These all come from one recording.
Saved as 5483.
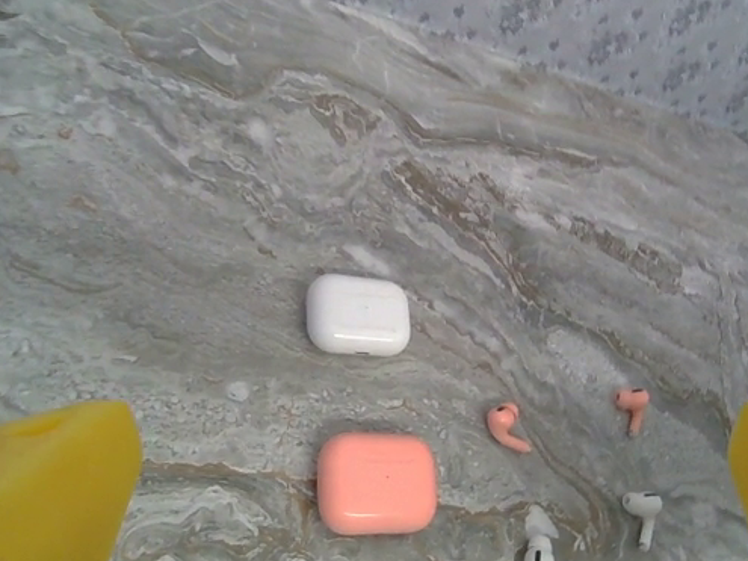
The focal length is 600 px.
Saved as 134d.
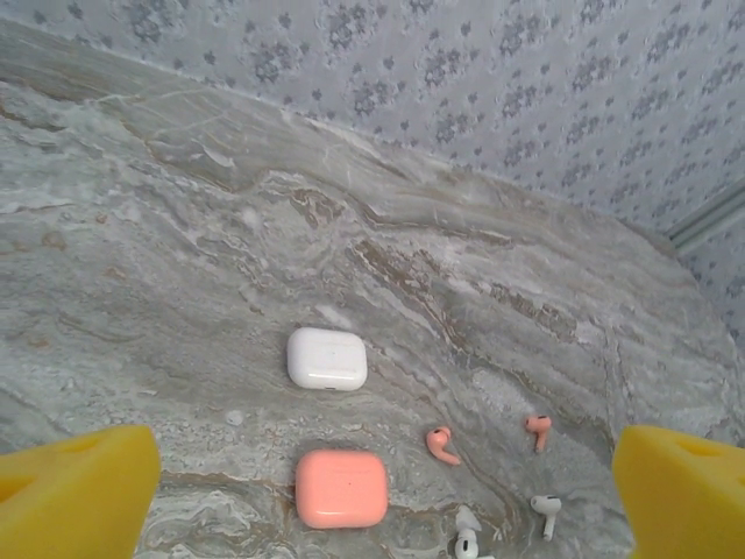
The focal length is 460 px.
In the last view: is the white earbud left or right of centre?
right
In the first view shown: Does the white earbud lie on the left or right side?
right
